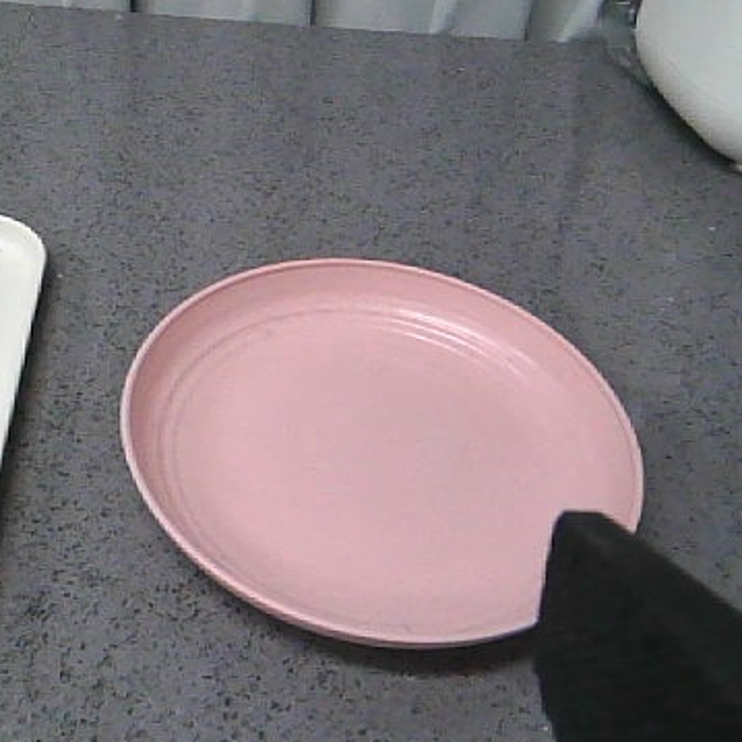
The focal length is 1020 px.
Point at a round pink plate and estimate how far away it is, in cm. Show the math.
Pixel: (358, 437)
Edges: (124, 389), (637, 517)
Span in pixels = sqrt((637 - 124)**2 + (517 - 389)**2) = 529 px
Real span ~ 19.2 cm
Depth = focal length * real span / span in pixels = 1020 * 19.2 / 529 = 37.0 cm
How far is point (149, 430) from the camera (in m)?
0.392
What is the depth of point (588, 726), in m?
0.106
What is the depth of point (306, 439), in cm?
40.8
